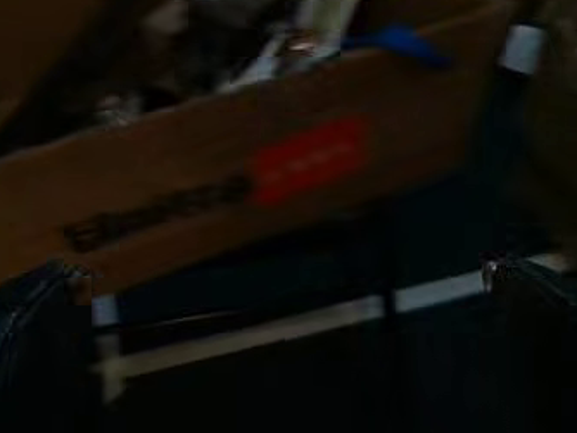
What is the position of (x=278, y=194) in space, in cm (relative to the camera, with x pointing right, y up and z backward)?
(-0.8, 1.8, -55.9)

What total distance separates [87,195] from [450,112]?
11.53 inches

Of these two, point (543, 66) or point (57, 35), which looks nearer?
point (57, 35)

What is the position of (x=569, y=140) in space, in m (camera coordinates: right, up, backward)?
(0.351, 0.096, -0.913)

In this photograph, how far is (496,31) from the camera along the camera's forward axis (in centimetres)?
52.9

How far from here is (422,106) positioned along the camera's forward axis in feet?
1.819

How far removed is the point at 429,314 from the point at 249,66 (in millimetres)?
548

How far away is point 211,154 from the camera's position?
19.48 inches

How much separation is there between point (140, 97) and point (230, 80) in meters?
0.119

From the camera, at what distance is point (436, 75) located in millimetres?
533

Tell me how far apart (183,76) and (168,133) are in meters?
0.178

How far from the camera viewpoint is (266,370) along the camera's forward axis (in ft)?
3.119

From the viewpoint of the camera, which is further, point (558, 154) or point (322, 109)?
point (558, 154)

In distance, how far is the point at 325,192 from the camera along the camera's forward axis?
0.585 meters

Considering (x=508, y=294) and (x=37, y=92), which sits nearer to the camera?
(x=508, y=294)

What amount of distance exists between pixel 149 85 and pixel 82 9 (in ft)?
0.401

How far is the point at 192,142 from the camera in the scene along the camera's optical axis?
0.478 meters

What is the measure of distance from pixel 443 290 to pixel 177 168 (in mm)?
625

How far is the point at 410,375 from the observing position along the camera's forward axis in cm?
93.9

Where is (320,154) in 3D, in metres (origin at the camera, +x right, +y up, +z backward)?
(0.024, 0.048, -0.545)

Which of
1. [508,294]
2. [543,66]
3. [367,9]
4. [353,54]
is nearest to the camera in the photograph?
[508,294]

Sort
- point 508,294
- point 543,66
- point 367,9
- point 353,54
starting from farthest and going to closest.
1. point 543,66
2. point 367,9
3. point 353,54
4. point 508,294

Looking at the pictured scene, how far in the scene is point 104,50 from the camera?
1.955 feet
